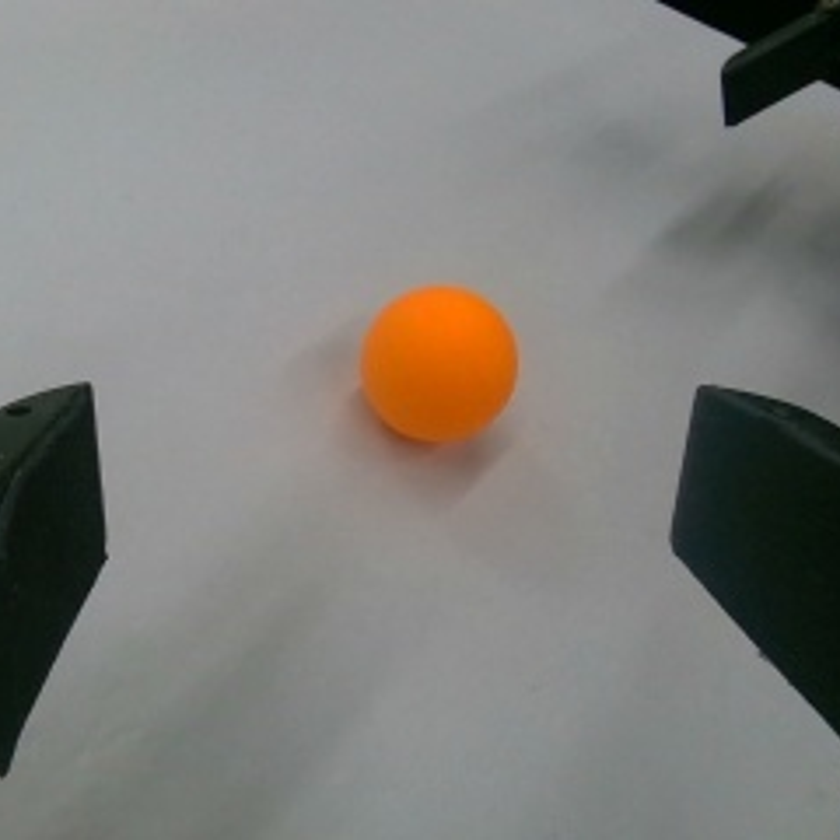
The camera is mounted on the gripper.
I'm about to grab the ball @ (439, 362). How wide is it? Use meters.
0.038 m.
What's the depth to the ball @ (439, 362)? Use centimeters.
18.2 cm.
